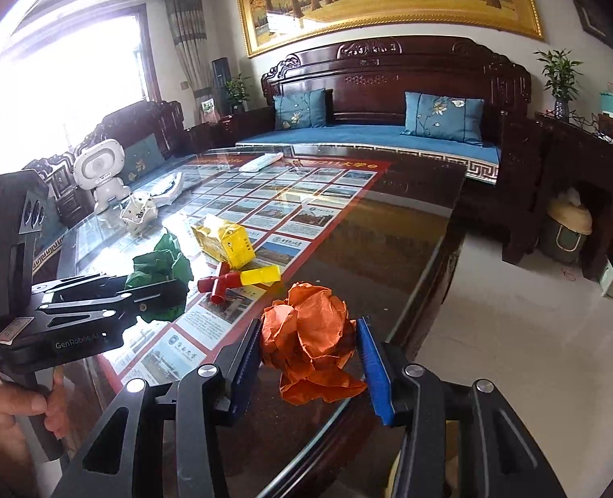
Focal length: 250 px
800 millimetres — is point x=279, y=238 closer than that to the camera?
Yes.
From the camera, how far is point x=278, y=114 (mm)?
~1887 millimetres.
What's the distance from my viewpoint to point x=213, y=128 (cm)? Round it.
~172 centimetres.
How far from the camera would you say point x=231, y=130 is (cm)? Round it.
~172 centimetres.
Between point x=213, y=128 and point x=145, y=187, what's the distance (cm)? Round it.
~103 centimetres.
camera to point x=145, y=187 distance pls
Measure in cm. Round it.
~95 centimetres.
